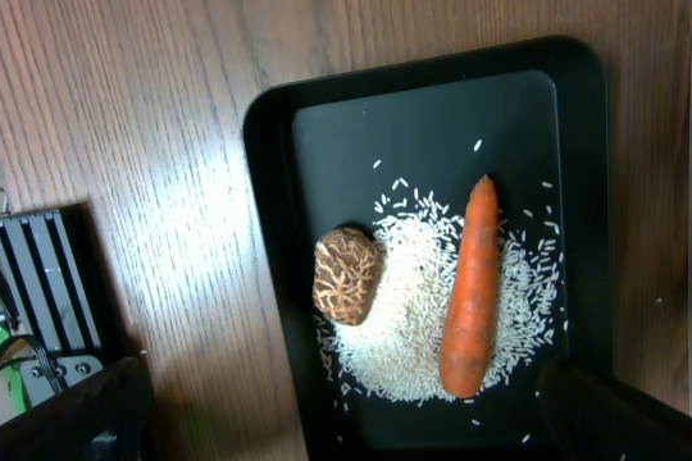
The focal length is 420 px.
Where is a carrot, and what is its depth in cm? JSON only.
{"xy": [468, 324], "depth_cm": 25.1}
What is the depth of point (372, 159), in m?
0.258
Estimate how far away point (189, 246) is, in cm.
29.4
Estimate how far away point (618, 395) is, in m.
0.071
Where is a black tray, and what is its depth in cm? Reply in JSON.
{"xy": [514, 96], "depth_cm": 23.9}
